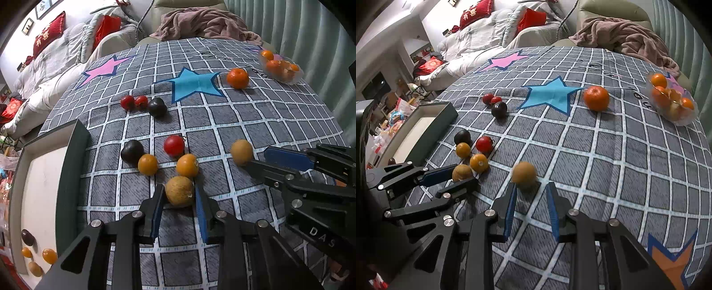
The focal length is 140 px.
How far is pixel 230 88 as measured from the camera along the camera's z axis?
20.9 centimetres

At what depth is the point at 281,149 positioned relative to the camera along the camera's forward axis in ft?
0.376

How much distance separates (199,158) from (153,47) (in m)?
0.464

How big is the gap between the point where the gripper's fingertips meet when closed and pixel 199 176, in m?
0.023

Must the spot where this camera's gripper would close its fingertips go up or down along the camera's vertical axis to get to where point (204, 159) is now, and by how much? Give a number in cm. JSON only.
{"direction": "up", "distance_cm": 2.8}

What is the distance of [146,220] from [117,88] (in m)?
0.267

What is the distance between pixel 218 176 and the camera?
132 millimetres

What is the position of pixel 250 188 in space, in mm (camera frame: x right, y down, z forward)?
(72, 36, 122)

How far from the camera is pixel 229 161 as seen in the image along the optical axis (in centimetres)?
14.0

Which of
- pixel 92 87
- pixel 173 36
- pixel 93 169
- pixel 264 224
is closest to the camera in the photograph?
pixel 264 224

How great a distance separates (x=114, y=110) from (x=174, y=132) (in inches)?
4.70

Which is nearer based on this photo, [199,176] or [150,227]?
[150,227]

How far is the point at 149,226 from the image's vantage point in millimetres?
71

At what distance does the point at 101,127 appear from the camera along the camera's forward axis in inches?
7.31

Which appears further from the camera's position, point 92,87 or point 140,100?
point 92,87

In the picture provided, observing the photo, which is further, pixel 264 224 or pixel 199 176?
pixel 199 176

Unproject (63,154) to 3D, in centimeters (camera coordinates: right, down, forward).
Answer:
(-18.7, 0.3, 16.3)

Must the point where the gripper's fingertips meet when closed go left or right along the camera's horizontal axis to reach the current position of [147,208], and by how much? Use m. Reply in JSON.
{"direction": "left", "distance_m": 0.021}

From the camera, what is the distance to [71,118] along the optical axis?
0.705ft

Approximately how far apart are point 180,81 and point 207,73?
72mm

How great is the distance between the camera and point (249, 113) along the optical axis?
17.3 centimetres

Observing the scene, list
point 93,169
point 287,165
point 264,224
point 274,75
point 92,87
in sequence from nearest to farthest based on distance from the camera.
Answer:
point 264,224 → point 287,165 → point 93,169 → point 274,75 → point 92,87

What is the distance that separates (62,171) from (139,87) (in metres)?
0.197

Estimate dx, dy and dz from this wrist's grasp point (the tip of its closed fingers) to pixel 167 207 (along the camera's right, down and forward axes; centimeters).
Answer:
(-1.1, 1.6, -1.0)

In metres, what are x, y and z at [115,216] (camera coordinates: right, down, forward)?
(-0.066, 0.064, 0.118)

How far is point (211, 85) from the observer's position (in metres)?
0.212

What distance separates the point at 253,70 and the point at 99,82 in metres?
0.380
